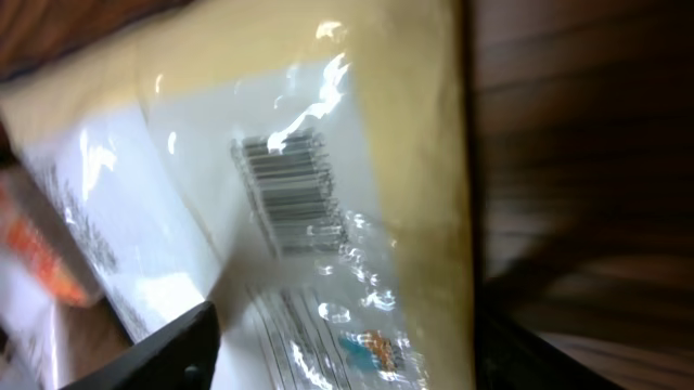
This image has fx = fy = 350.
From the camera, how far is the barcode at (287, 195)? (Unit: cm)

7.9 cm.

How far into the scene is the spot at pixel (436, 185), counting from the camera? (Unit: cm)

7.3 cm.

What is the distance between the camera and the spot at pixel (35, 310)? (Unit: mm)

207 mm.

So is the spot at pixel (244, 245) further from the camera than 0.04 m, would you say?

Yes.

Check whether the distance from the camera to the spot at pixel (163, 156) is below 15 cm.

Yes.

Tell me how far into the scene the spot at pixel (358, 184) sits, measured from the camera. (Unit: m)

0.073 m.

